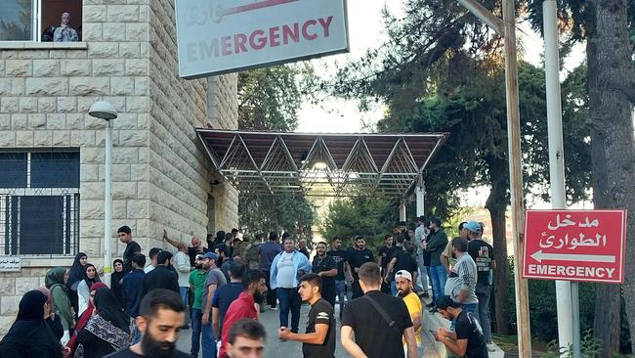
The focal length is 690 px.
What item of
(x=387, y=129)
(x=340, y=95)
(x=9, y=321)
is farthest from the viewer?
(x=387, y=129)

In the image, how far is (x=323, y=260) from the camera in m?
12.5

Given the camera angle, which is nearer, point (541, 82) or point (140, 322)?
point (140, 322)

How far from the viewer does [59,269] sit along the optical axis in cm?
891

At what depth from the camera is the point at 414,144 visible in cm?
1912

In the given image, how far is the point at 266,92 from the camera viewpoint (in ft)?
117

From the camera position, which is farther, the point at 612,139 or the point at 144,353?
the point at 612,139

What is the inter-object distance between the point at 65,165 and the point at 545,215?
9224 millimetres

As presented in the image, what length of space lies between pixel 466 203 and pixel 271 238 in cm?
1188

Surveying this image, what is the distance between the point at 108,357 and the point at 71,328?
5533mm

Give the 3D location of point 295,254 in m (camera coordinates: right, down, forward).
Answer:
(-0.38, 1.31, 12.02)

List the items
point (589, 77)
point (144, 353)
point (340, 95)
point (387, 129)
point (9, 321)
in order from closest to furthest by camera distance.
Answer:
point (144, 353) → point (9, 321) → point (589, 77) → point (340, 95) → point (387, 129)

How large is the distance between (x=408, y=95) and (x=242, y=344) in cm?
1199

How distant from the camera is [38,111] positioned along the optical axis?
1243 centimetres

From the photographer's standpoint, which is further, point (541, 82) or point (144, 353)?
point (541, 82)

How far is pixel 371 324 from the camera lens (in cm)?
563

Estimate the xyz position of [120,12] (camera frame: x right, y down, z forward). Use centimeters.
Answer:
(-359, -304, 1266)

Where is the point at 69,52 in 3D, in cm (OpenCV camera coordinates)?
(-447, -228, 1253)

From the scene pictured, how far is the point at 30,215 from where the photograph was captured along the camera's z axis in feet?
40.5

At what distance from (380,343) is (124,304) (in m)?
4.65

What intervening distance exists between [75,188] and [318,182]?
1071 centimetres

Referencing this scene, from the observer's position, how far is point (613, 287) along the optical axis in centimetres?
1516

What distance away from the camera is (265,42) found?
7.56m
